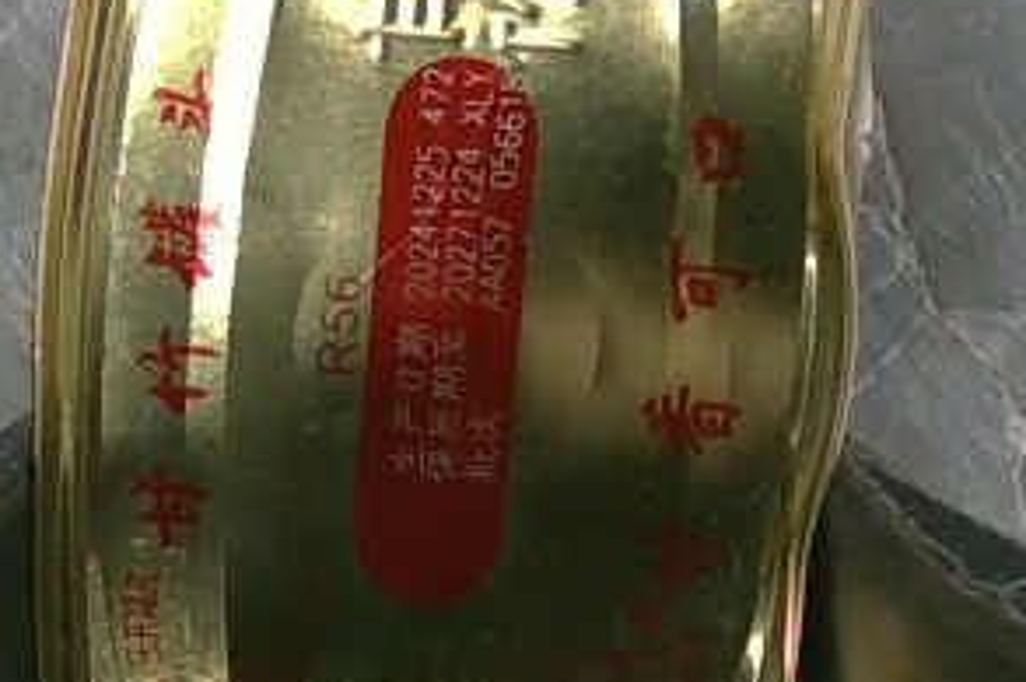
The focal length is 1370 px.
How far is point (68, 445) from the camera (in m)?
0.128
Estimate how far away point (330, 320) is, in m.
0.125
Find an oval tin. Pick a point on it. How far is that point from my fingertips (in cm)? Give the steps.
Where the fingertips would meet: at (420, 446), depth: about 14.9 cm
Oval tin: at (449, 232), depth: about 12.4 cm
Forward = object depth - fingertip depth = 12.4 - 14.9 = -2.5 cm
Right of the fingertips: about 0.3 cm
Down from the fingertips: about -2.2 cm
Distance = sqrt(forward^2 + right^2 + down^2) = sqrt((-2.5)^2 + 0.3^2 + (-2.2)^2) = 3.3 cm
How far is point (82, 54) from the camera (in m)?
0.127
